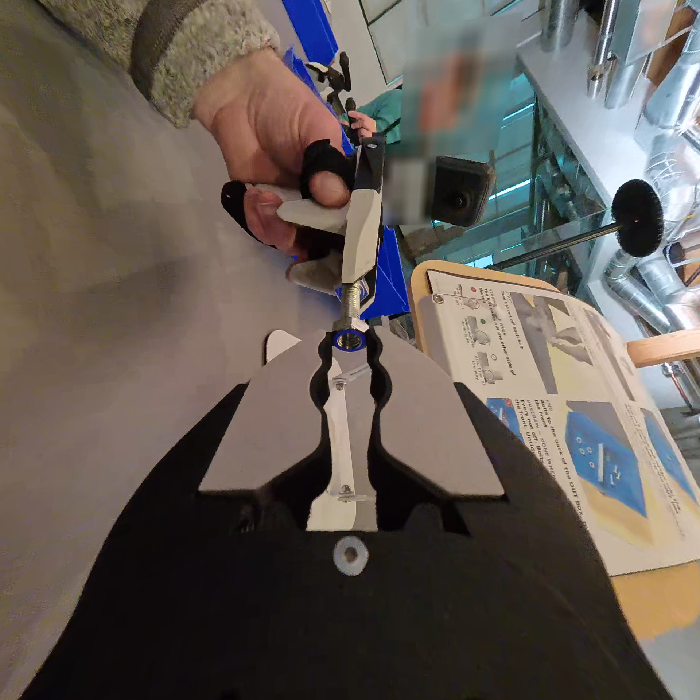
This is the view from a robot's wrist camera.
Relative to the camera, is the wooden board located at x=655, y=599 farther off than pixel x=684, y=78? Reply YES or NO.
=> NO.
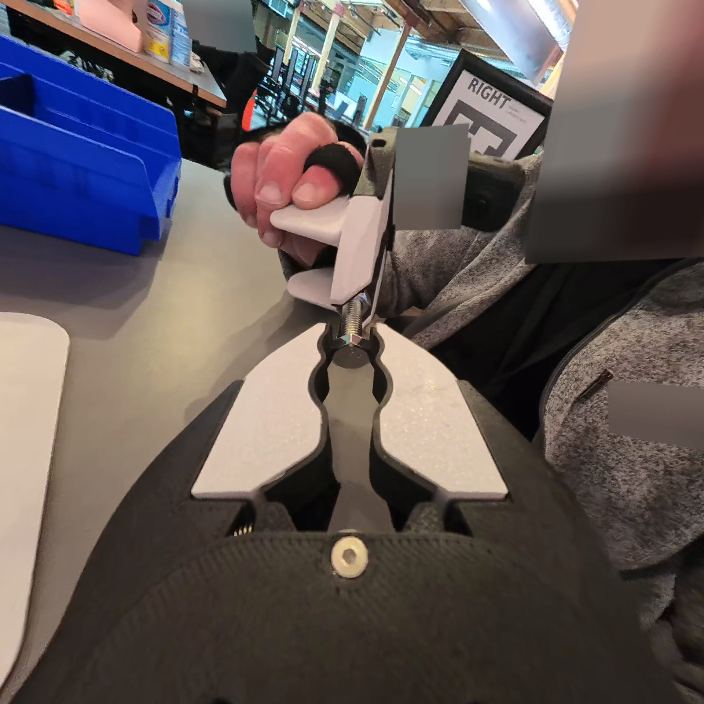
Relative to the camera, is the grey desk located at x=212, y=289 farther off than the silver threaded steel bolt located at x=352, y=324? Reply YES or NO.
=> YES.
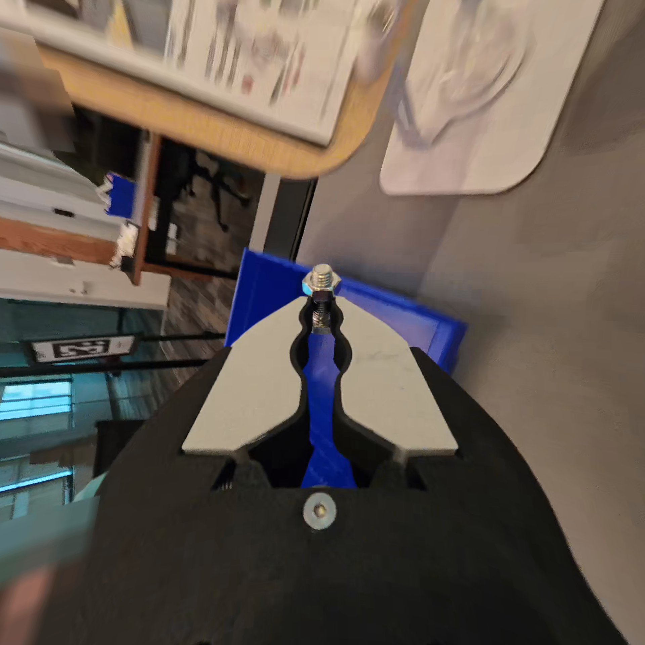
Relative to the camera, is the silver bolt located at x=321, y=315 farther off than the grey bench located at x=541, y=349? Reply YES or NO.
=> NO.
